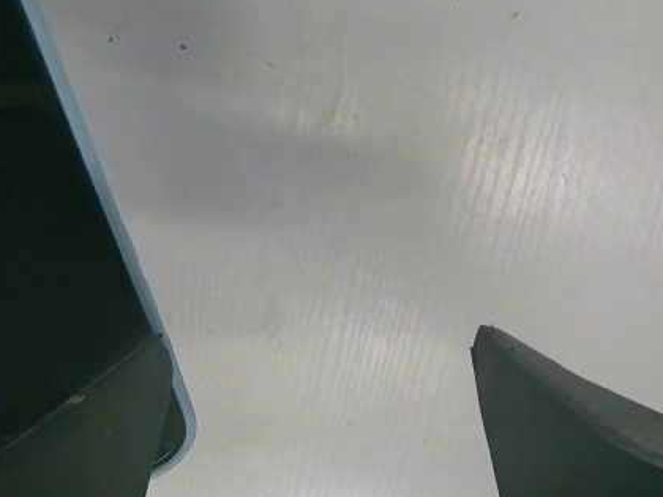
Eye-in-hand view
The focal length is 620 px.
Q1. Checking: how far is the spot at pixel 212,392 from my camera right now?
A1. 28.7 centimetres

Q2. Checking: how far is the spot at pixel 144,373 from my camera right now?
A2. 12.8 centimetres

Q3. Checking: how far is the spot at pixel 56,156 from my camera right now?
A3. 11.4 centimetres

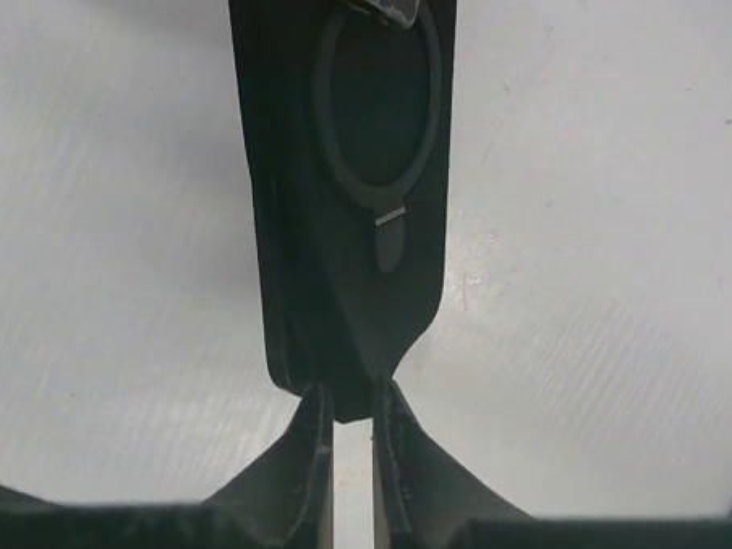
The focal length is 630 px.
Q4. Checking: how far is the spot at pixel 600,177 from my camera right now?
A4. 26.2 centimetres

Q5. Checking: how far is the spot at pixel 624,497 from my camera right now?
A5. 28.5 centimetres

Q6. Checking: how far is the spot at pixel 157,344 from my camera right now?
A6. 24.1 centimetres

